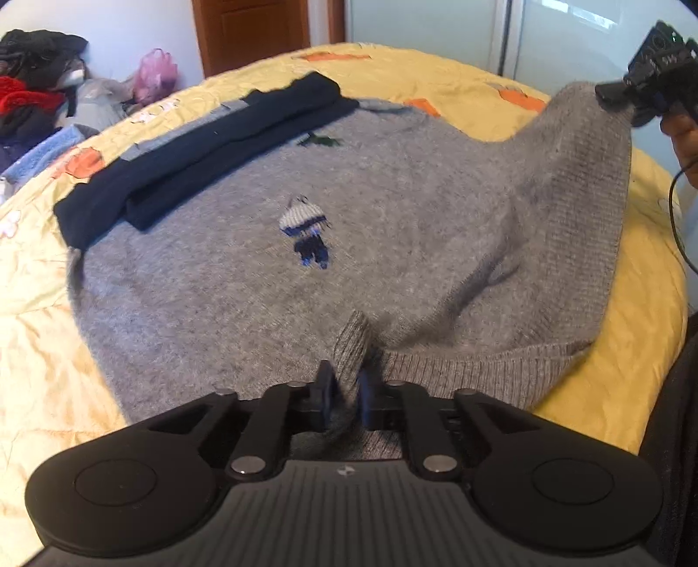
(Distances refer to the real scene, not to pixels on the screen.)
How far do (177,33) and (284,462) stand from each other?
99.48 inches

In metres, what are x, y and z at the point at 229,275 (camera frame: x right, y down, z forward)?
(-0.078, -0.010, 0.212)

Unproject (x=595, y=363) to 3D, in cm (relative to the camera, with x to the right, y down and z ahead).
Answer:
(15.9, 4.6, 15.9)

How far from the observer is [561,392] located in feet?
0.491

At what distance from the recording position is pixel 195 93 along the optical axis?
0.514 m

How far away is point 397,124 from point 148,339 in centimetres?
34.8

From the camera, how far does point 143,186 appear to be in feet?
0.866

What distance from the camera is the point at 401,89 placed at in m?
0.461

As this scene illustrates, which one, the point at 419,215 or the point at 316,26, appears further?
the point at 316,26

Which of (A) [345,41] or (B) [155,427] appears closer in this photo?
(B) [155,427]

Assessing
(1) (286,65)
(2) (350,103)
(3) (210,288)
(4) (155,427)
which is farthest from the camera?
(1) (286,65)

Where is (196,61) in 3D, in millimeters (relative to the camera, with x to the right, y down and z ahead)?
(-1047, -1616, 1710)

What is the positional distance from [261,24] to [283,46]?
0.284m

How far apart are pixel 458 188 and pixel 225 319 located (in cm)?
22.3

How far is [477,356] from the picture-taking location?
0.527 ft

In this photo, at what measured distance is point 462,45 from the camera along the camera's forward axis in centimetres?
82.9

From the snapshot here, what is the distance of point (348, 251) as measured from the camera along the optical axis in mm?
223

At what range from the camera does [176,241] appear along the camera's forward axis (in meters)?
0.236

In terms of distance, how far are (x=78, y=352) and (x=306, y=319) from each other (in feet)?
0.568

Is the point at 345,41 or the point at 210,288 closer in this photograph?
the point at 210,288

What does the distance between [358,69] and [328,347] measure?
606 mm

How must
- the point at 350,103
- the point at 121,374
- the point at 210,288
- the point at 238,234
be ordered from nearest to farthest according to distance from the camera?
the point at 121,374 → the point at 210,288 → the point at 238,234 → the point at 350,103

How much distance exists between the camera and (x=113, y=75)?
1.366 meters
